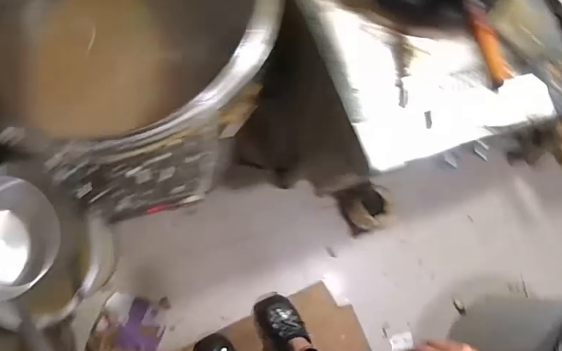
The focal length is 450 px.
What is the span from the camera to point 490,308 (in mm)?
1431

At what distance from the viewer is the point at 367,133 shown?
66.1cm

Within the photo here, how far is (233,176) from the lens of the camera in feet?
4.550

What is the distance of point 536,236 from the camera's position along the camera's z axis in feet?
4.954

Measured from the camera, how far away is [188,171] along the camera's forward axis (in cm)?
62.2

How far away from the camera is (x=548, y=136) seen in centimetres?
140.6

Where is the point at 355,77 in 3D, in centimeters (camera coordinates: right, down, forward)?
(12.1, -15.9, 71.0)

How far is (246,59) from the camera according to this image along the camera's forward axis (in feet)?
2.112

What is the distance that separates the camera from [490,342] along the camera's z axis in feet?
4.546

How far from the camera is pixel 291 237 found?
4.616 feet
